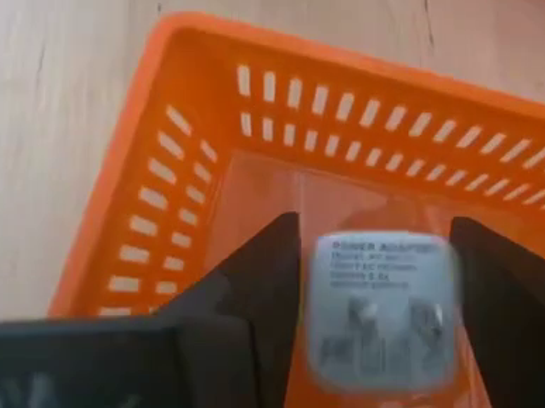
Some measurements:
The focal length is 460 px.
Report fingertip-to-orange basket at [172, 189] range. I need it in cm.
about 5.8 cm
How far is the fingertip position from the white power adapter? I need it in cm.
about 1.8 cm
